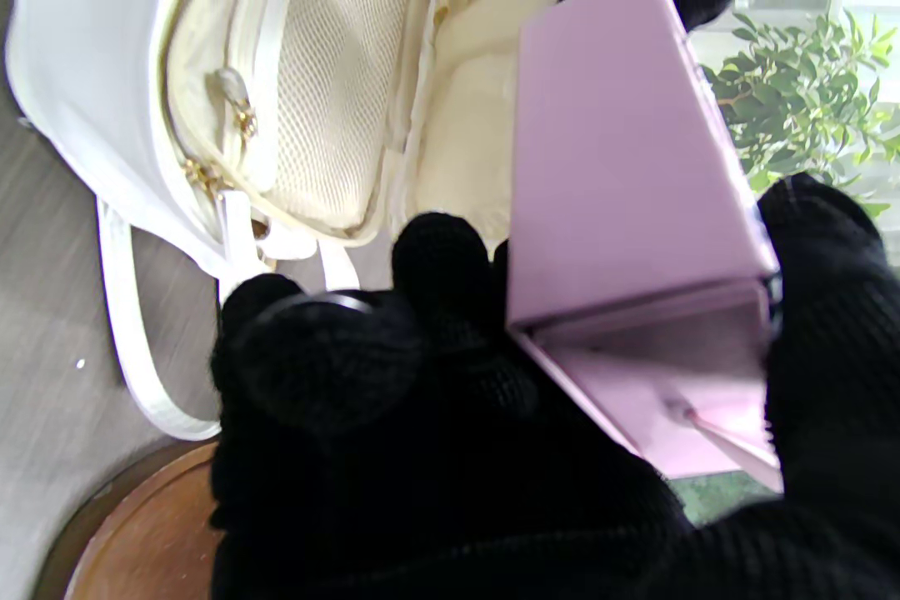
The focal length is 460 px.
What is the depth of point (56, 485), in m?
0.17
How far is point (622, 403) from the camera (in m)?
0.08
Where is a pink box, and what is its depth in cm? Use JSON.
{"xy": [645, 261], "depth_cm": 6.7}
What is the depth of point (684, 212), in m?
0.07
